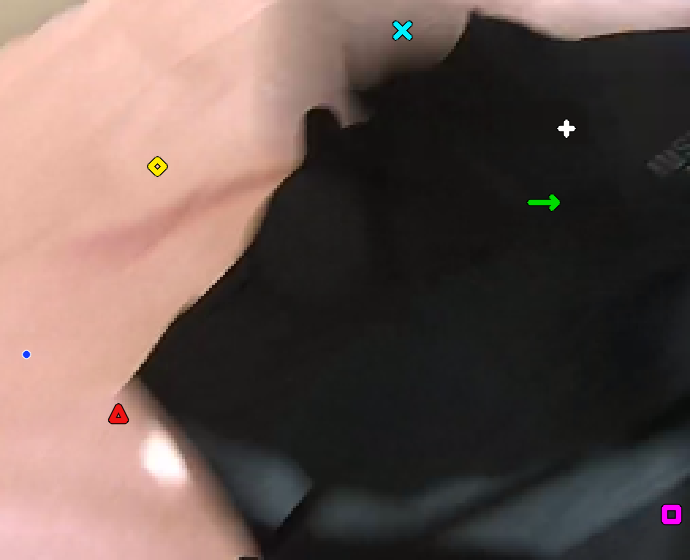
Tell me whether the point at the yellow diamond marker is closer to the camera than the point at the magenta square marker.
no

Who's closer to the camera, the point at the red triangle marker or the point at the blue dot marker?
The point at the red triangle marker is closer.

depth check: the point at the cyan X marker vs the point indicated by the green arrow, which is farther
Probably the point at the cyan X marker.

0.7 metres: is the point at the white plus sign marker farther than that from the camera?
no

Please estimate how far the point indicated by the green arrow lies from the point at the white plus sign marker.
0.065 metres

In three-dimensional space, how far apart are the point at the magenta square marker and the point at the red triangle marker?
Estimated: 0.319 metres.

